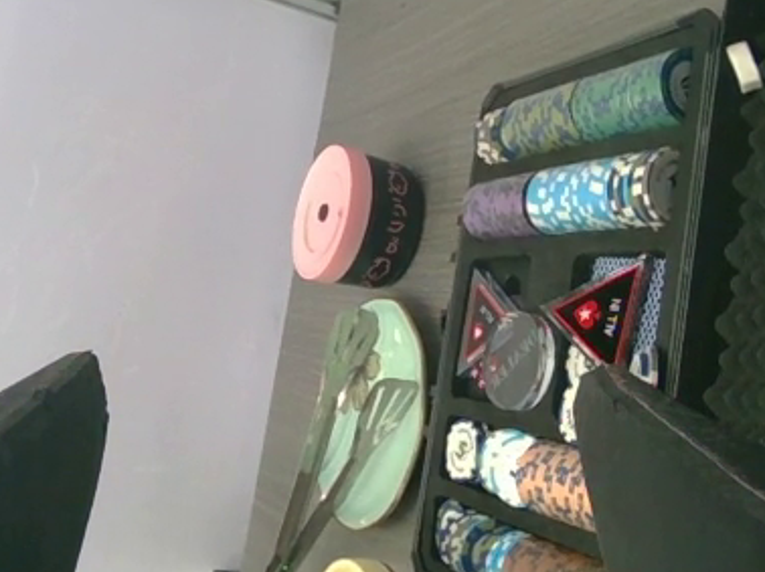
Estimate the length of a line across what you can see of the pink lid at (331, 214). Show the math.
Real span ≈ 11.7 cm
Opposite edges: (317, 279), (347, 147)
Span in pixels = √((347 - 317)² + (279 - 147)²) = 135 px
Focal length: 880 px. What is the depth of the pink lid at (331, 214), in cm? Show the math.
Distance = focal length · real span / span in pixels = 880 · 11.7 / 135 = 76.3 cm
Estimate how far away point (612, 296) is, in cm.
45.3
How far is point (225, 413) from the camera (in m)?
1.08
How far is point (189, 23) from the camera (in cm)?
105.7
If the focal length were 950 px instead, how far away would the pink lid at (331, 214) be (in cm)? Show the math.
Distance = focal length · real span / span in pixels = 950 · 11.7 / 135 = 82.3 cm
